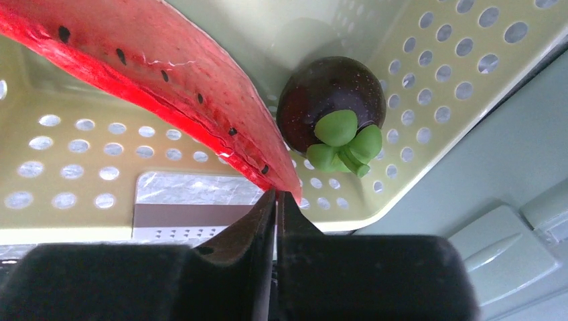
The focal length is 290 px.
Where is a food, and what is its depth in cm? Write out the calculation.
Location: (332, 106)
Edges: (322, 169), (341, 57)
Apparent size = sqrt((341 - 322)^2 + (169 - 57)^2) = 114 px
True size: about 6.4 cm
Distance = focal length * true size / apparent size = 290 * 6.4 / 114 = 16.3 cm
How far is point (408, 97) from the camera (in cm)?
17.3
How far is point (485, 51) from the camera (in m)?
0.134
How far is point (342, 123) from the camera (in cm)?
15.0
